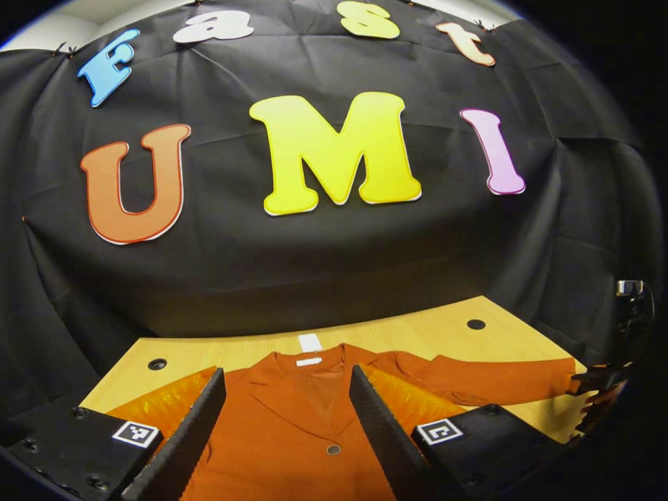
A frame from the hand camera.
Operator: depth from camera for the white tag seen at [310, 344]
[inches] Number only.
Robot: 23
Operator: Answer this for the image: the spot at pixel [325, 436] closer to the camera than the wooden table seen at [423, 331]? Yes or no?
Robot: yes
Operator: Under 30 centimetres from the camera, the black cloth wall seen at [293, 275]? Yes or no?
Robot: no
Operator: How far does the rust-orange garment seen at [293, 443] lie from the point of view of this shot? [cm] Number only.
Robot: 27
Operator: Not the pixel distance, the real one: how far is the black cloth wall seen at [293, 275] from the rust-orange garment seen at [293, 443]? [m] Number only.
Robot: 0.38
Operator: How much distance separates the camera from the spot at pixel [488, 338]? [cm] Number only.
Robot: 52
